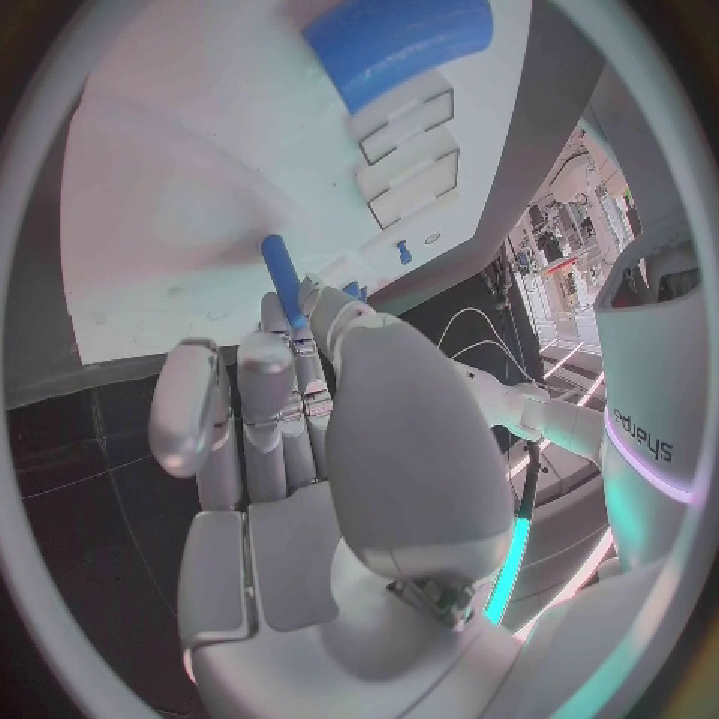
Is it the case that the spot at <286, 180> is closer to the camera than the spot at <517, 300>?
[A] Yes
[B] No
[A] Yes
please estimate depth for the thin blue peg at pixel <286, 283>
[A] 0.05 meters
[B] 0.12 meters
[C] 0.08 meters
[B] 0.12 meters
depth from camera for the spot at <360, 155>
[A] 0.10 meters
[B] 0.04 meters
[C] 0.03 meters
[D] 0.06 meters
[A] 0.10 meters
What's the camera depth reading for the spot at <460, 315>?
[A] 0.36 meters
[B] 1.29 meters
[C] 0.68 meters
[C] 0.68 meters
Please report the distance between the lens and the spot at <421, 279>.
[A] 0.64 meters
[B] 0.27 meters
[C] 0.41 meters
[C] 0.41 meters
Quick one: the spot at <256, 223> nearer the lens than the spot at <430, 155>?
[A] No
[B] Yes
[A] No
